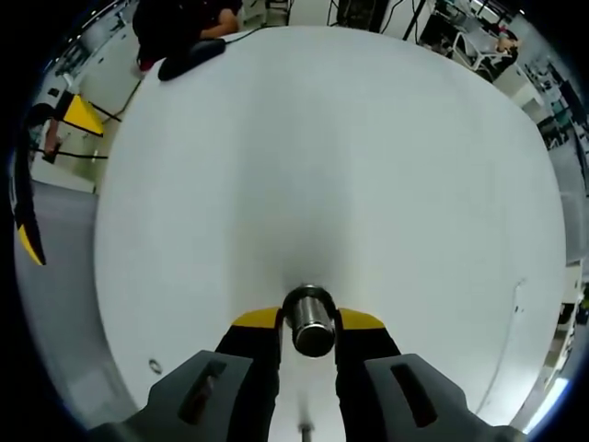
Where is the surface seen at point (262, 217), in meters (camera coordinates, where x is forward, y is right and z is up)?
(0.147, -0.030, 0.006)

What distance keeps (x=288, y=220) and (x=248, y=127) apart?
9.6 centimetres

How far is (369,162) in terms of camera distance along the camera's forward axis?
15.5cm

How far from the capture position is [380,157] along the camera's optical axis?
156 millimetres

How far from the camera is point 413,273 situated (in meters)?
0.14

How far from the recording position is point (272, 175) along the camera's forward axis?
15.2 cm

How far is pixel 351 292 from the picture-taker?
139 millimetres

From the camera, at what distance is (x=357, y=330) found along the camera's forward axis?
8.0 centimetres

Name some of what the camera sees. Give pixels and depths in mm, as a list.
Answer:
- large bolt (313,319): 81 mm

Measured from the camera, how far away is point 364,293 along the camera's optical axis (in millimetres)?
139

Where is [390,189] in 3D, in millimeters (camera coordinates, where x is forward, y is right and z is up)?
(152, 75, 31)

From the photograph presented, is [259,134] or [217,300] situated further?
[259,134]

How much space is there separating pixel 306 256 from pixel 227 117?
151 millimetres

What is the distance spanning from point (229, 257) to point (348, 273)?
9.1cm

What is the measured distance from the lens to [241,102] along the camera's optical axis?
164mm

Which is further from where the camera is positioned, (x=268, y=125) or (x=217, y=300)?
(x=268, y=125)

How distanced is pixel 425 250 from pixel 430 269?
0.02m

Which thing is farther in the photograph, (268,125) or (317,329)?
(268,125)
